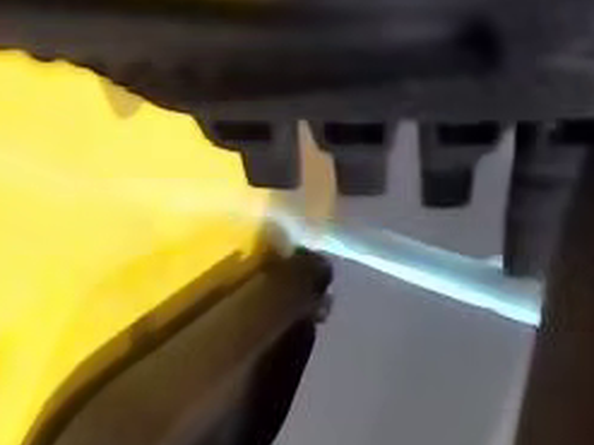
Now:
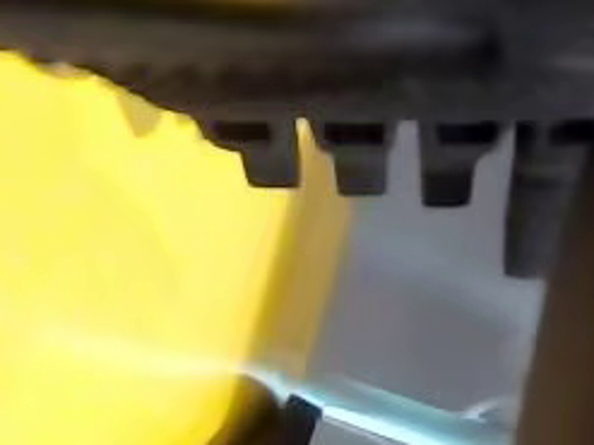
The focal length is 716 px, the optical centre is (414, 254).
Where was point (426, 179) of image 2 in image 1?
on the gripper
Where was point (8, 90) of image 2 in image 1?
out of view
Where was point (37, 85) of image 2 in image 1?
out of view
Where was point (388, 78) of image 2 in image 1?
on the gripper
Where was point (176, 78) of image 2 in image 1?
on the gripper
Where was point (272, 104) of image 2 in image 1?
on the gripper
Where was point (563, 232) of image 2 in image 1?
on the gripper
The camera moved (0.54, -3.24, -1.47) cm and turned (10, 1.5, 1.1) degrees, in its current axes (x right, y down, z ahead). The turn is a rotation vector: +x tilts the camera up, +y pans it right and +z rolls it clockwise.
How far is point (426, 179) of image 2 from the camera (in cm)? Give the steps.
In image 1: it moves with the camera, so can't triangulate
Depth ≈ 12.0 cm
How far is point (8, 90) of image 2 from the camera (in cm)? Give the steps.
In image 1: out of view, so can't triangulate
Depth ≈ 14.2 cm
